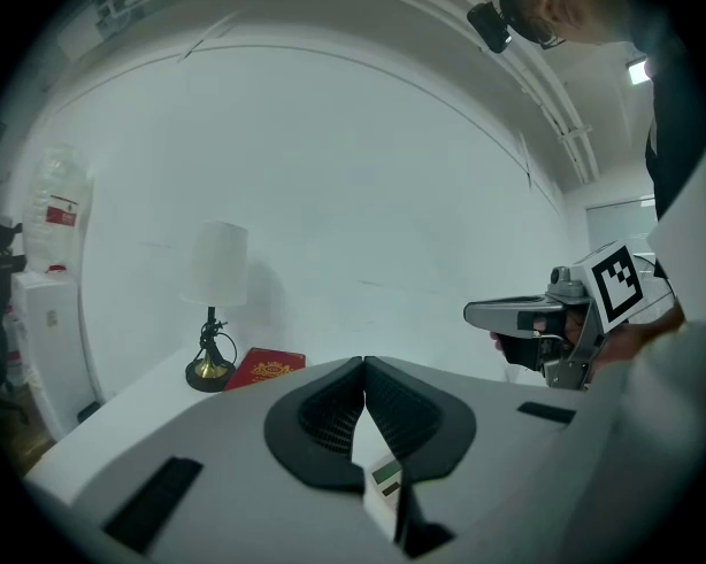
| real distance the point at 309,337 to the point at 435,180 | 789 millimeters. |
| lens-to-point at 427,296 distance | 634 millimeters. |
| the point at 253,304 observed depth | 482 millimeters. |
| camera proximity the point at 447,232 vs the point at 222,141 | The point at 222,141. |
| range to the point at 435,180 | 635 millimeters. |
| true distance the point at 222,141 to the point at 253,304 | 576 millimeters. |
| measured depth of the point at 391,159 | 577 millimeters. |
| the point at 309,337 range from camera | 529 millimeters. |
